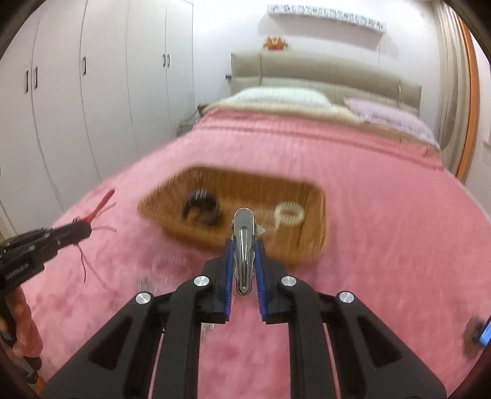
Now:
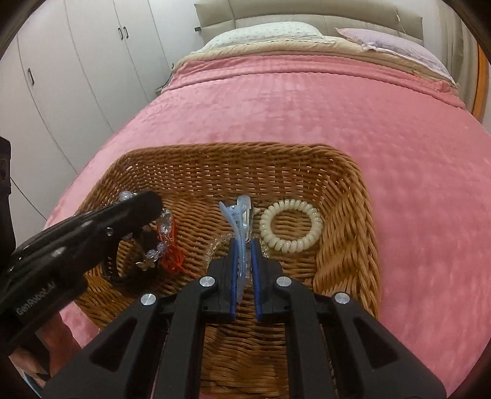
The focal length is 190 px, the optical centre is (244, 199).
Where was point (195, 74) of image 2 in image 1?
[223, 120]
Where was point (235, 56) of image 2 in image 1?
[257, 113]
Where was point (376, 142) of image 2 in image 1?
[346, 189]
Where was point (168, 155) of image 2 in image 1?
[227, 172]
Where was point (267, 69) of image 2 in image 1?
[281, 130]
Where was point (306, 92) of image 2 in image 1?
[307, 154]
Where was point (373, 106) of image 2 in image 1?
[353, 167]
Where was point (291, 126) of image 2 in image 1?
[293, 175]
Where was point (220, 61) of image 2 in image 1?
[245, 114]
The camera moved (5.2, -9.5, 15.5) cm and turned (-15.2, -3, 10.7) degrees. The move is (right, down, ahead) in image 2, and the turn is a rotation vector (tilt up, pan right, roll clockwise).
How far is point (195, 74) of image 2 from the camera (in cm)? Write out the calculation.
Same point in image 1: (223, 120)
Lens distortion: too large to triangulate
Estimated depth: about 75.5 cm
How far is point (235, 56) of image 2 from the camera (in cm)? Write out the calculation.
Same point in image 1: (257, 113)
Lens distortion: too large to triangulate
Estimated depth: about 73.1 cm
